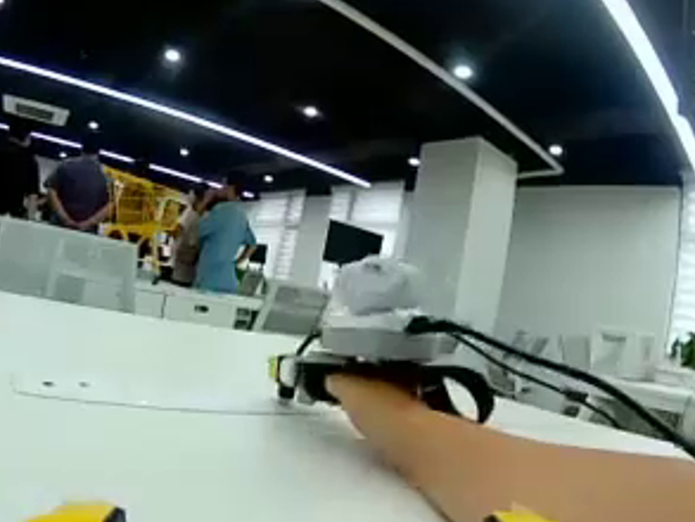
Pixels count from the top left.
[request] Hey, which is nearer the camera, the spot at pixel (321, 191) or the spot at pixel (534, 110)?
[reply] the spot at pixel (534, 110)
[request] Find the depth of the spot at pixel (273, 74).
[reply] 4.40 m
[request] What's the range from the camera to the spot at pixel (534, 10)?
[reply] 2.91 m
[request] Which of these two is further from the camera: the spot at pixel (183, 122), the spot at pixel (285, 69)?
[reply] the spot at pixel (183, 122)
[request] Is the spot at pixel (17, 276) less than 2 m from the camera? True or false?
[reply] true
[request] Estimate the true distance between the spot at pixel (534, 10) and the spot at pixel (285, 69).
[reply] 2.29 m
